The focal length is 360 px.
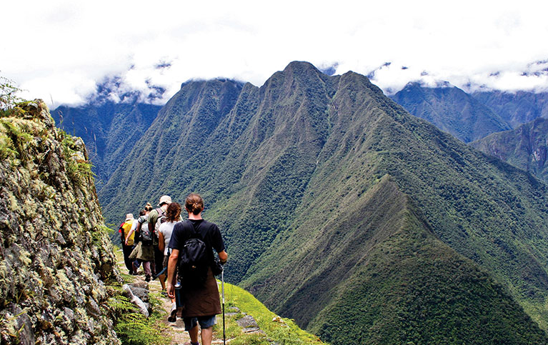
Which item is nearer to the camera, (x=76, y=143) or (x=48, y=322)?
(x=48, y=322)

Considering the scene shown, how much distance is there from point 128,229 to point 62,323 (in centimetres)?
822

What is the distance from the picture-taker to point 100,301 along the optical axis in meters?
6.69

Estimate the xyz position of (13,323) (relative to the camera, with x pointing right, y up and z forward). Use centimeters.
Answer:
(-282, -164, 376)

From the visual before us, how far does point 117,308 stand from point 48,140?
384cm

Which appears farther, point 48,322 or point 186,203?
point 186,203

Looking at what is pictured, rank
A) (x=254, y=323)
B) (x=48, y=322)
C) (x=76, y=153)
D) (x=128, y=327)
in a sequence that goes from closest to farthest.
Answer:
(x=48, y=322), (x=128, y=327), (x=76, y=153), (x=254, y=323)

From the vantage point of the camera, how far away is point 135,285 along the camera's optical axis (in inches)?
441

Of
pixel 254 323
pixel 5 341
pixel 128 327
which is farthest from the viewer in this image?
pixel 254 323

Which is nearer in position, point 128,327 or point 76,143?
point 128,327

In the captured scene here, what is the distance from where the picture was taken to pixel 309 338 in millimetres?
11799

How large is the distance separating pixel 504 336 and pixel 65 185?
98.5m

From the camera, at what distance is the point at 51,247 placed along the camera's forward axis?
545 centimetres

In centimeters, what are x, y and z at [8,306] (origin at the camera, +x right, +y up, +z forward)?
(-296, -150, 387)

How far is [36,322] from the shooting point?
4.33 metres

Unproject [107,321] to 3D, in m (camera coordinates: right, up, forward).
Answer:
(-3.11, -2.78, 6.51)

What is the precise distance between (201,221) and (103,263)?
12.1 ft

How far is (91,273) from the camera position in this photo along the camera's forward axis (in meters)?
6.96

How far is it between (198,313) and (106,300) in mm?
2118

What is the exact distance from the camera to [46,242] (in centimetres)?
534

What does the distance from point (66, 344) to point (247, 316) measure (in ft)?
24.8

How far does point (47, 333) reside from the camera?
449 cm

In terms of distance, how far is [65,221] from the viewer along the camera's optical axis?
6624 millimetres
